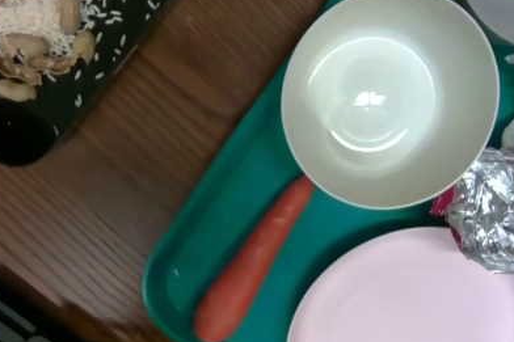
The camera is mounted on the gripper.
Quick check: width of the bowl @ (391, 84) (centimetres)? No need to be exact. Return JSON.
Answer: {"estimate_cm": 12}
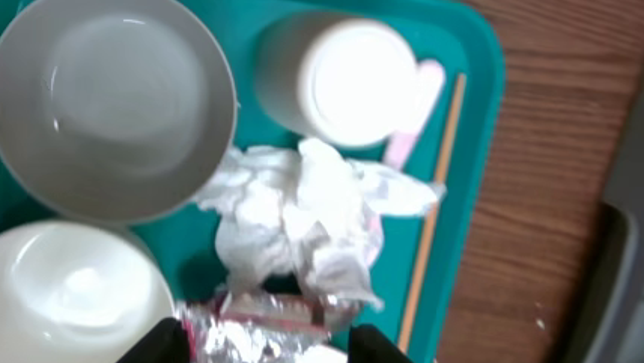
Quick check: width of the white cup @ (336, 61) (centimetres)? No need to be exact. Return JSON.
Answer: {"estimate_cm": 5}
